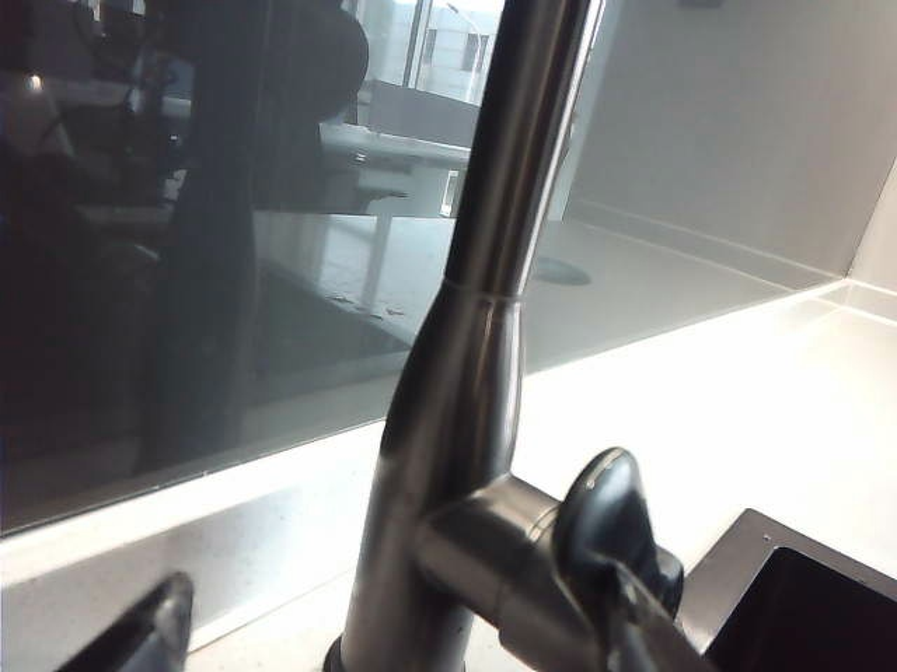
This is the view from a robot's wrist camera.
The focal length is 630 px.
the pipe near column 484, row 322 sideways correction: 0.6 inches to the right
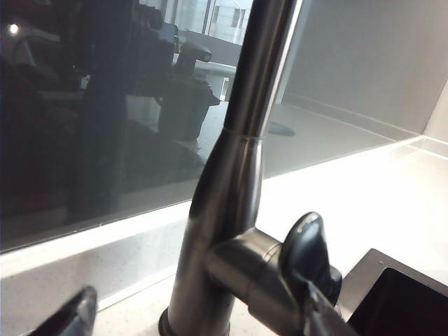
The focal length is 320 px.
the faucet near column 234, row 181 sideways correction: 0.4 inches to the right
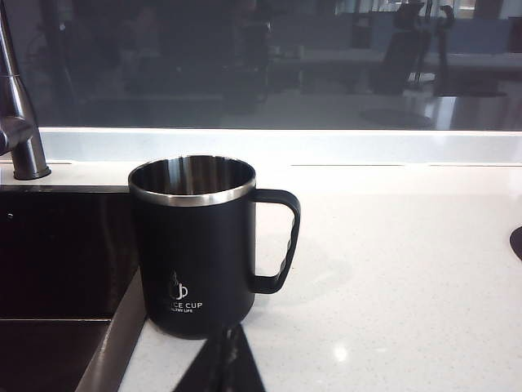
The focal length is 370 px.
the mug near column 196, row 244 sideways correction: 1.4 inches to the left
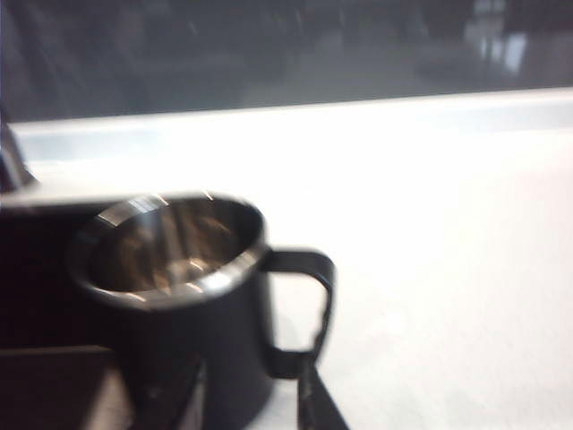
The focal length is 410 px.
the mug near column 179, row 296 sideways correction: 1.4 inches to the left
